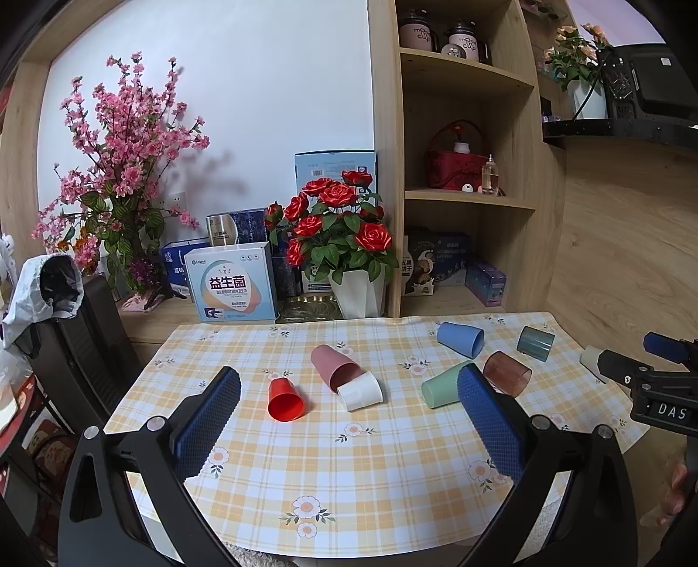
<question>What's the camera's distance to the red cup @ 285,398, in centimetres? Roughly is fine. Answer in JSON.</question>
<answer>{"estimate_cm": 46}</answer>
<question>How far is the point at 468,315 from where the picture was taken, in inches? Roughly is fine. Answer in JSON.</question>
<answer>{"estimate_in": 30}</answer>
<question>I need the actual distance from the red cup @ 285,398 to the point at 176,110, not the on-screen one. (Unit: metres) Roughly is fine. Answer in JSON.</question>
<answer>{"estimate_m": 1.11}</answer>
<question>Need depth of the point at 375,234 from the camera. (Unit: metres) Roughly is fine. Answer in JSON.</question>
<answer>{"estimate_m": 0.58}</answer>
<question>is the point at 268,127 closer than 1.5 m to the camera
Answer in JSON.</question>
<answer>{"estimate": true}</answer>
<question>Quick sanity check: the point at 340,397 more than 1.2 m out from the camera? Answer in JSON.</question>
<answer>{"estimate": false}</answer>
